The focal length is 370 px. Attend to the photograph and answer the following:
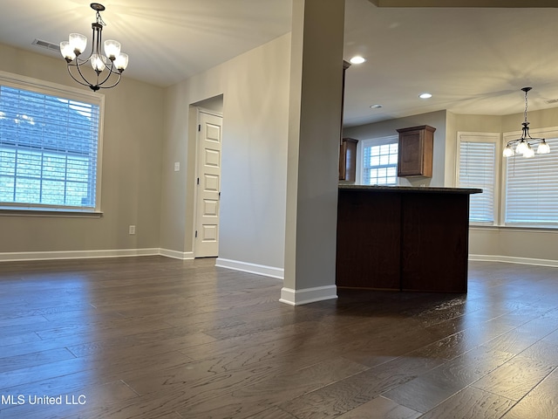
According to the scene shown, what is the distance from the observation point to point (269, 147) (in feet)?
12.8

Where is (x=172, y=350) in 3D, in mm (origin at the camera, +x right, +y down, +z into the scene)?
(-477, 629, 1676)

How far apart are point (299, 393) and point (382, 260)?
2251 mm

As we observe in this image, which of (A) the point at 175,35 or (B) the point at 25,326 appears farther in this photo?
(A) the point at 175,35

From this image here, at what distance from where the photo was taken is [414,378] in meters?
1.45

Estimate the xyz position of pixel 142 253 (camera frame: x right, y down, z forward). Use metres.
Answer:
(-1.94, 0.63, 5.34)

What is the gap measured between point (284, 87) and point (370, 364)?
9.46ft

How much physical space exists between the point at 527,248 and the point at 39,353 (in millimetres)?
6551

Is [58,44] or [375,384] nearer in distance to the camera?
[375,384]

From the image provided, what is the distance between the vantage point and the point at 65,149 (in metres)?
4.69

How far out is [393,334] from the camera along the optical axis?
2.01 metres

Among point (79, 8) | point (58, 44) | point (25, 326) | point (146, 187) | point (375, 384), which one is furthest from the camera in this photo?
point (146, 187)

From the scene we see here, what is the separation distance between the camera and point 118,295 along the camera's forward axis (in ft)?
8.99

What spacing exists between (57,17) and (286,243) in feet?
10.2

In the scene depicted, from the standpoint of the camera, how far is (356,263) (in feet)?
11.1

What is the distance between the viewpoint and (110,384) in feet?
4.33

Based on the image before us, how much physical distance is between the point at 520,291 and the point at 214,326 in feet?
9.43

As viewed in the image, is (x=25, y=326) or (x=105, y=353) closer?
(x=105, y=353)

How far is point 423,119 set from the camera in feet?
20.7

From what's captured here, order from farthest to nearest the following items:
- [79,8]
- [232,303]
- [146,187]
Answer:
[146,187]
[79,8]
[232,303]

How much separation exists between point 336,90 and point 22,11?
3.05 metres

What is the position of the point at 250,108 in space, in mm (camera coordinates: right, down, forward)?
(-313, -1111, 4137)

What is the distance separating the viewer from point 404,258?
338 cm
